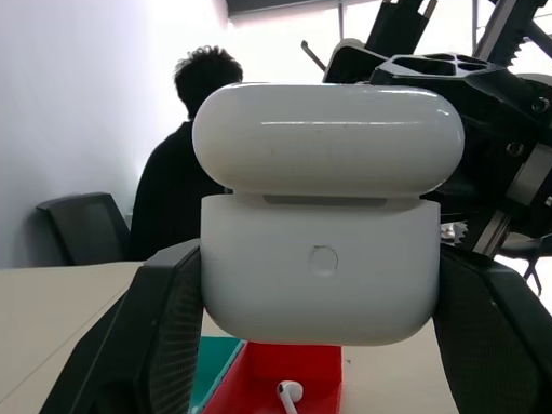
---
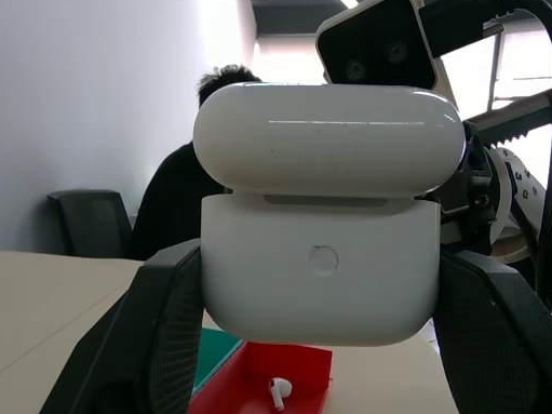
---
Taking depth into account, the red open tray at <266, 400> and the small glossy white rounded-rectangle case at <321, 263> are 291 mm apart.
